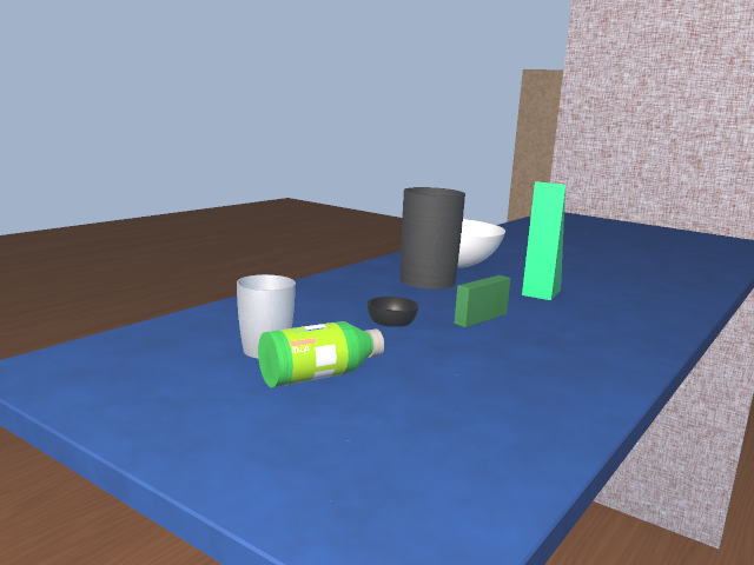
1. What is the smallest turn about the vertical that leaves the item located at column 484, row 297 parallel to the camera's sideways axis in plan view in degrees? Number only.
45
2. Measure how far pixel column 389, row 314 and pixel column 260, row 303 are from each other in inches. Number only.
8.0
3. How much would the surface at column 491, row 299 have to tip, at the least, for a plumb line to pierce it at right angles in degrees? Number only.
90
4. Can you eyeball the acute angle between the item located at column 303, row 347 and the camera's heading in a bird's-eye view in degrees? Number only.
58
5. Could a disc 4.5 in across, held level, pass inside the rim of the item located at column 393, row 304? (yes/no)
no
